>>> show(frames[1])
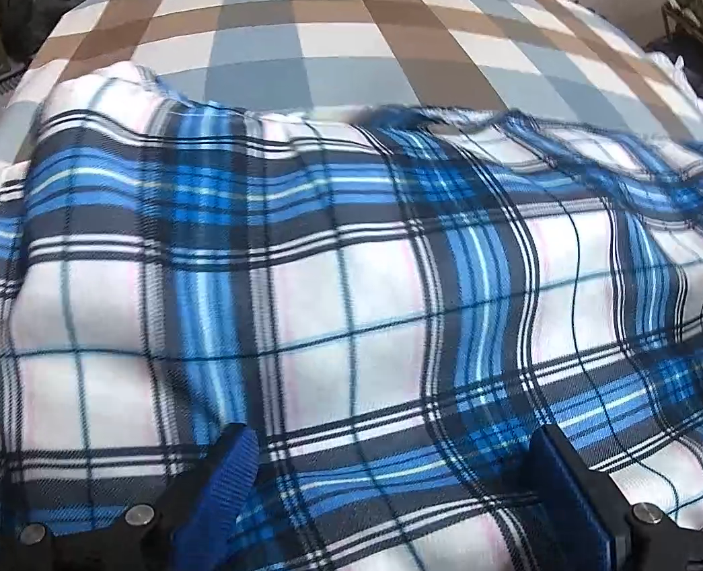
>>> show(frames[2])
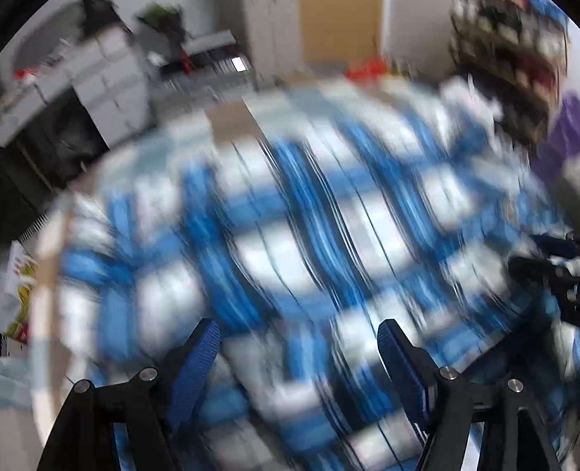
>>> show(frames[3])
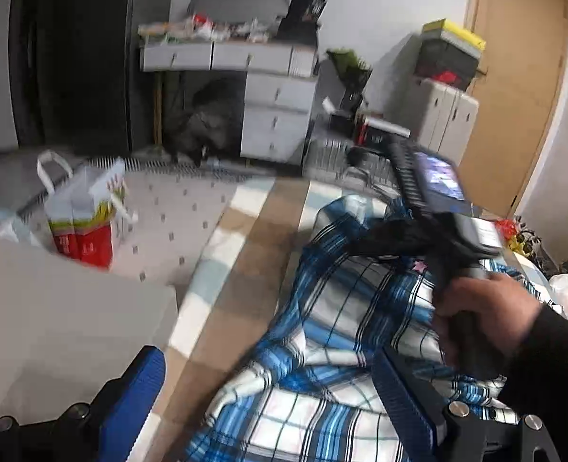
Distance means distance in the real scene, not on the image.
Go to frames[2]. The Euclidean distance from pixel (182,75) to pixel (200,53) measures 11 cm.
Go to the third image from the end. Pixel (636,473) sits 10 cm from the camera.
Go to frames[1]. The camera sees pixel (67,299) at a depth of 9 cm.
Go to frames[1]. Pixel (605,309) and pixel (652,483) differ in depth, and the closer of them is pixel (652,483).
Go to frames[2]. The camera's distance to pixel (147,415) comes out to 5 cm.
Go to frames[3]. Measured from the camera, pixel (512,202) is 171 cm away.
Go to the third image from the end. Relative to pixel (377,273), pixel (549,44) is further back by 22 cm.
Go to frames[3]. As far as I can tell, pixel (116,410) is 6 cm from the camera.
